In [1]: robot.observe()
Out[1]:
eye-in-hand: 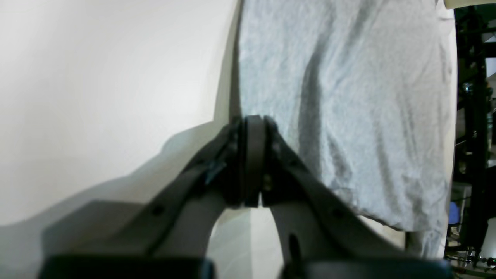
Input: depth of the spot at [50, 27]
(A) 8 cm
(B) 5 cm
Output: A
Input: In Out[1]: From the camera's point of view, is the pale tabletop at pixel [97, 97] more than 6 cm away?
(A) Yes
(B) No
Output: A
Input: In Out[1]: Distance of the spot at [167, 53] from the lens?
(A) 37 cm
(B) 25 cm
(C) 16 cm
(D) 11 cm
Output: D
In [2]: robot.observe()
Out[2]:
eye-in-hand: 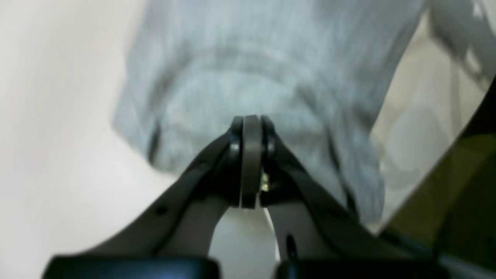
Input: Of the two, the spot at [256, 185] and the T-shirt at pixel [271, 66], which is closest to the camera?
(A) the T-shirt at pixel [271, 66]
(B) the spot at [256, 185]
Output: B
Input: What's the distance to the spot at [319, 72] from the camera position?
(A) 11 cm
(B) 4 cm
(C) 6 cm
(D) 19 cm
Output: D
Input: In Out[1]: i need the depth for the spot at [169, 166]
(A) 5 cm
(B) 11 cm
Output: B
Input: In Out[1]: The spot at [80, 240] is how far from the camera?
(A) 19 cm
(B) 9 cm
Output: B
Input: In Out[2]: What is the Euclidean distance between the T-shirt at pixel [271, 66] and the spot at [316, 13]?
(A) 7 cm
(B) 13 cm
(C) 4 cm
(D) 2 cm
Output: A
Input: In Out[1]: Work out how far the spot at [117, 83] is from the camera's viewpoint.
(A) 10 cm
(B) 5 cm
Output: A
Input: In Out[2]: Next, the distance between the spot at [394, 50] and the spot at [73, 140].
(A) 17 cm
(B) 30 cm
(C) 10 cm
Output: B
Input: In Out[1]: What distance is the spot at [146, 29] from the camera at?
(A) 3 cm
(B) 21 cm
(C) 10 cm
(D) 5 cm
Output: C
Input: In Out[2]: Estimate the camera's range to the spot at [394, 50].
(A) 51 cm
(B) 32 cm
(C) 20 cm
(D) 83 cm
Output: C
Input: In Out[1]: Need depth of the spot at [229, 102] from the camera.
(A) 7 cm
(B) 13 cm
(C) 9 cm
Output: B
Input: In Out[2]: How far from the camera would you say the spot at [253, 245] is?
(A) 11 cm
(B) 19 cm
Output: B
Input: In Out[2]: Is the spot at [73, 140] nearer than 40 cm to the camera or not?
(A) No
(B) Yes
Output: B
